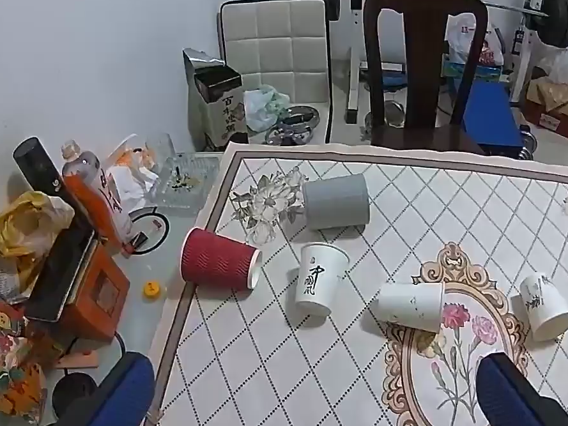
I'd like to know which is nearer the camera: the patterned tablecloth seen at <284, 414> or the red ribbed cup seen at <218, 263>.
patterned tablecloth
I'd like to know which is nearer the camera: the grey cup seen at <336, 203> or the white speckled cup seen at <411, 304>.
white speckled cup
How far is the dark wooden chair from where the picture was taken? I need it in cm. Leave out the unit.
119.9
Can the hand, opened 6.5 cm, get around the grey cup seen at <336, 203>?
nope
Can I get the width of the white speckled cup seen at <411, 304>? I need it in cm. Leave out the unit.
5.9
the red ribbed cup seen at <218, 263> how wide
I need it in cm. Leave out the unit.
7.9
Size comparison between the red ribbed cup seen at <218, 263> and the white speckled cup seen at <411, 304>, please. Which is bigger?
red ribbed cup
